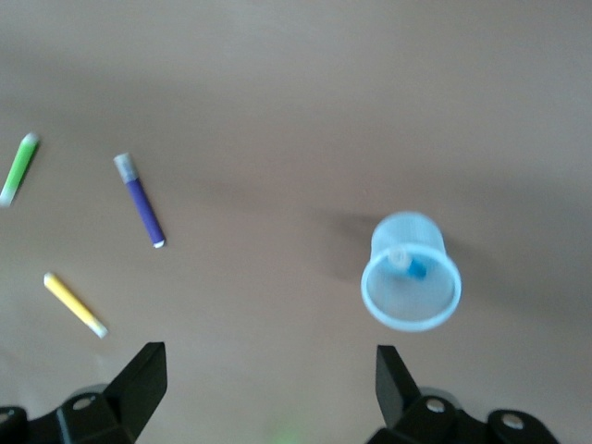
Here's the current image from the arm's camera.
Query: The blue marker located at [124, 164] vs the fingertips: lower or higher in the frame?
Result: higher
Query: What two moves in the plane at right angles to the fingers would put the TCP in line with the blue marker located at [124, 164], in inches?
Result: left 8.5, up 4.0
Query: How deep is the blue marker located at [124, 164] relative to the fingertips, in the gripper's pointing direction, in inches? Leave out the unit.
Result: 12.6
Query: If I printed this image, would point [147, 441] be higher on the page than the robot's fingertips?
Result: no
